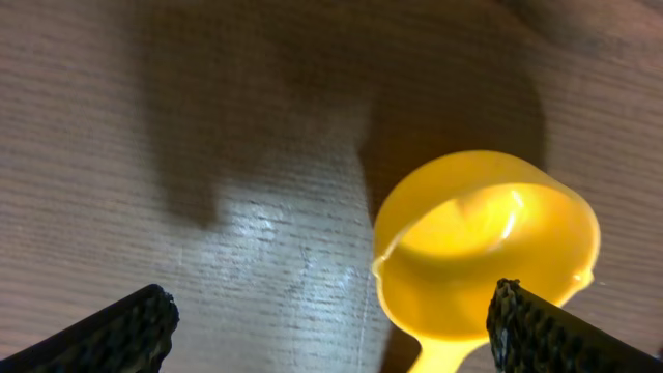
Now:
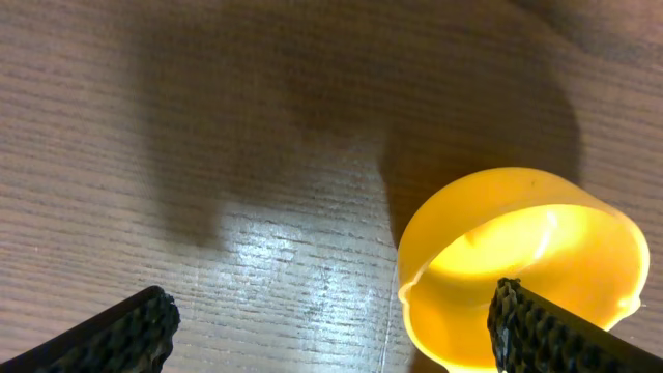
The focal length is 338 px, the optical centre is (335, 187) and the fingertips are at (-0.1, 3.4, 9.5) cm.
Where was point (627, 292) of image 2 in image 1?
[581, 268]
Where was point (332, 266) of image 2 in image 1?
[312, 246]
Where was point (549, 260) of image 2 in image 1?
[515, 239]
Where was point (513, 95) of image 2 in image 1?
[482, 83]
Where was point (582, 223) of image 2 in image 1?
[545, 204]
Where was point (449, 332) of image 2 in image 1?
[419, 305]
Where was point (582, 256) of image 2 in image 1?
[544, 235]
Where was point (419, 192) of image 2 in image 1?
[393, 174]
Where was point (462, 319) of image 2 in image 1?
[433, 295]
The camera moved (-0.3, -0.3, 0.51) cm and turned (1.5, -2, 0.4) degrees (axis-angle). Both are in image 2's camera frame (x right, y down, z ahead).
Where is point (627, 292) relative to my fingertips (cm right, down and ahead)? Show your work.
Same point in image 1: (581, 268)
Lens distortion: small
Corrected for the turn = (581, 268) rotated by (-1.5, 2, -0.4) degrees = (602, 278)
Parallax in x = 602 − 627 = -25 px
Pixels from centre = 602 − 335 = 267 px
Depth = (focal length × move right − pixels from centre × move ahead) / parallax = (338 × (-0.3) − 267 × 0.51) / (-25) = (-101.4 − 136.17) / (-25) = -237.57 / (-25) = 9.5 cm
Right of the camera = (x − centre x) × depth / focal length = (627 − 335) × 9.5 / 338 = 8.2 cm
Down from the camera = (y − centre y) × depth / focal length = (292 − 187) × 9.5 / 338 = 3.0 cm
Offset = (right, down, depth) − fingertips = (8.2, 3.0, 9.5) − (-0.1, 3.4, 9.5) = (8.3, -0.4, 0.0) cm
Would closing now pinch that exact spot? no
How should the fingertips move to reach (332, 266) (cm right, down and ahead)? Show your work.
Same point in image 1: (312, 246)
Lens distortion: small
Corrected for the turn = (312, 246) rotated by (-1.5, 2, -0.4) degrees = (324, 255)
Parallax in y = 255 − 266 = -11 px
Pixels from centre = 255 − 187 = 68 px
Depth = (focal length × move down − pixels from centre × move ahead) / parallax = (338 × (-0.3) − 68 × 0.51) / (-11) = (-101.4 − 34.68) / (-11) = -136.08 / (-11) = 12.4 cm
Right of the camera = (x − centre x) × depth / focal length = (332 − 335) × 12.4 / 338 = -0.1 cm
Down from the camera = (y − centre y) × depth / focal length = (266 − 187) × 12.4 / 338 = 2.9 cm
Offset = (right, down, depth) − fingertips = (-0.1, 2.9, 12.4) − (-0.1, 3.4, 9.5) = (0.0, -0.5, 2.9) cm
Would closing now pinch that exact spot? no
